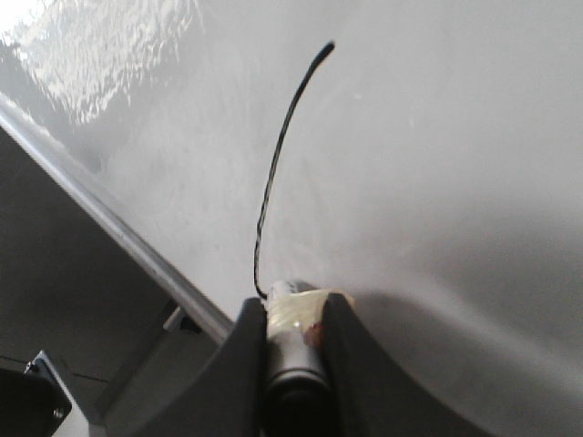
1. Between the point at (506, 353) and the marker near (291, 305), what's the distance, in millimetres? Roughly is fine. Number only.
90
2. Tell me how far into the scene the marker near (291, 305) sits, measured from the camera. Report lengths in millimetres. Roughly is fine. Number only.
112
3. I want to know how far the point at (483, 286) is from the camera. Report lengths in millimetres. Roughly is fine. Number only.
144
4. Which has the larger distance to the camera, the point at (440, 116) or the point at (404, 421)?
point at (440, 116)
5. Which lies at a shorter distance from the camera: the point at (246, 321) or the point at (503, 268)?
point at (246, 321)
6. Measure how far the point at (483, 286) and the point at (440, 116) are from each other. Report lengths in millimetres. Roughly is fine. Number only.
57
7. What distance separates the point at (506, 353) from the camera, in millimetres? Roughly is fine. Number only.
156
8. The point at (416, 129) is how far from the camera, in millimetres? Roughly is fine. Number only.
152
